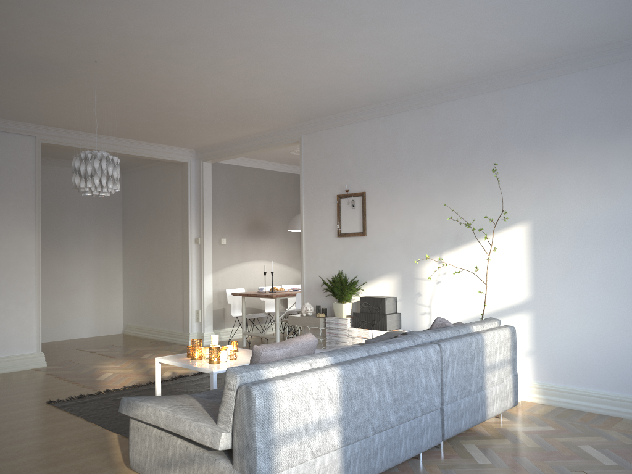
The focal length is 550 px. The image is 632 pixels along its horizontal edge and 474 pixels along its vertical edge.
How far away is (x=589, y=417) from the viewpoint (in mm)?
4090

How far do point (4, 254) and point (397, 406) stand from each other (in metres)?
5.05

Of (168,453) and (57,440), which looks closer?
(168,453)

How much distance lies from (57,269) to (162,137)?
2988mm

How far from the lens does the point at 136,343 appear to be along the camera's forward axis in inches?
316

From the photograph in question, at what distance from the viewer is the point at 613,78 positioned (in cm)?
417

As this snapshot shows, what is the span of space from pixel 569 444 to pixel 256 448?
231 cm

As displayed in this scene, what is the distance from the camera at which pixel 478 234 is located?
16.1 feet

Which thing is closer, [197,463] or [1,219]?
[197,463]

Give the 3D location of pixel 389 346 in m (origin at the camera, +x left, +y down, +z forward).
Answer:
(-0.42, 0.57, 3.12)

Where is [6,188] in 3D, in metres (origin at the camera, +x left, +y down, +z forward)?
(3.45, -0.64, 6.11)

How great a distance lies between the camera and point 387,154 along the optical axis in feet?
18.4

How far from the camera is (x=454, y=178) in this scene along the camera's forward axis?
5.08 m

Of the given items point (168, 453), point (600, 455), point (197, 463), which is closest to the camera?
point (197, 463)

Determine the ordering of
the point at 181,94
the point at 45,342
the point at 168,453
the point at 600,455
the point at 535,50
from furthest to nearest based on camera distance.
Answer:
the point at 45,342
the point at 181,94
the point at 535,50
the point at 600,455
the point at 168,453

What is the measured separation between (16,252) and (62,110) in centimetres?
173

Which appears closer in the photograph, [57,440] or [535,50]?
[57,440]

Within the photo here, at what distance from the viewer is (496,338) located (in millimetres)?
3864

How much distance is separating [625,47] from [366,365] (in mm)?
3170

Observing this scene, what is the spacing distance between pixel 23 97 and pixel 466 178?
13.9 feet

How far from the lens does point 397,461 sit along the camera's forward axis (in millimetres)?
2954

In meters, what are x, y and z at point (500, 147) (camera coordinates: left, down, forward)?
(-1.61, -0.86, 4.78)

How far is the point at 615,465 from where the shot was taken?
124 inches
